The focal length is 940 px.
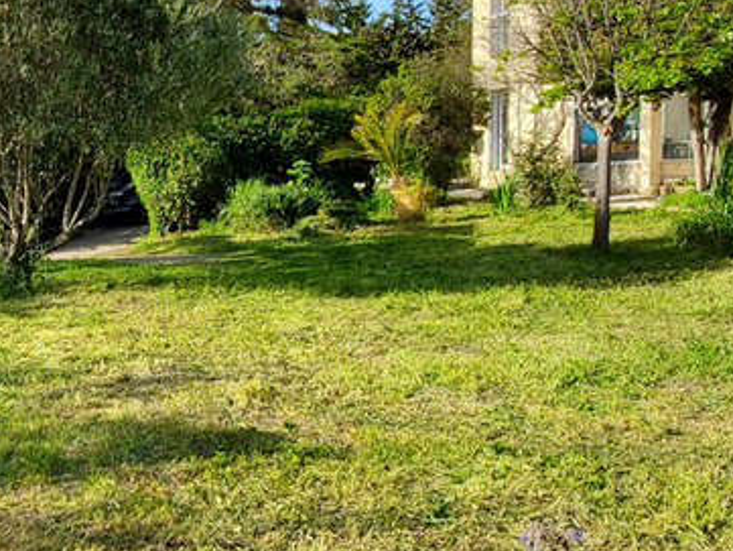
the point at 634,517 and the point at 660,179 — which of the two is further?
the point at 660,179

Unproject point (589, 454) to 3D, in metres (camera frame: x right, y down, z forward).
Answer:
(0.83, 0.74, 4.44)

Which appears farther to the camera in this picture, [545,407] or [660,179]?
[660,179]

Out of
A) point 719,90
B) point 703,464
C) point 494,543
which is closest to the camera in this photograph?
point 494,543

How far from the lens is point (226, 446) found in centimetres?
423

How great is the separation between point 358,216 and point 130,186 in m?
5.06

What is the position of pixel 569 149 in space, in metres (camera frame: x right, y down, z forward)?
(3.18, -2.23, 18.60)

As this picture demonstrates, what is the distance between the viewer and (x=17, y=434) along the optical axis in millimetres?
4172

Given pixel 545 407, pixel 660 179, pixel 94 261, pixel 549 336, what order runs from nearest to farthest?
pixel 545 407 < pixel 549 336 < pixel 94 261 < pixel 660 179

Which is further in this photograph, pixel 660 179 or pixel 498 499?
pixel 660 179

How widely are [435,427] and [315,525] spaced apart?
139 cm

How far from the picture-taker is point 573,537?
3.48 metres

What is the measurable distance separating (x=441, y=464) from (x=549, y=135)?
14702mm

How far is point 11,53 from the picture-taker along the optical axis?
8.49m

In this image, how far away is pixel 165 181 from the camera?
15267mm

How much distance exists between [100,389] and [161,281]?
4665 millimetres

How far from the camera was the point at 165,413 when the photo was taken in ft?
15.5

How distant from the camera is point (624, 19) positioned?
12307 millimetres

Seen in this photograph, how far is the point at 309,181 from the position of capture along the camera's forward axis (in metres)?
15.6

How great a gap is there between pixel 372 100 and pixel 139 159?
498 centimetres

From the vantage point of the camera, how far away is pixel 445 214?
54.5ft

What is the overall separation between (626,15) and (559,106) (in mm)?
7032

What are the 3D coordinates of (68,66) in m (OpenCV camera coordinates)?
(-2.83, -2.04, 8.64)
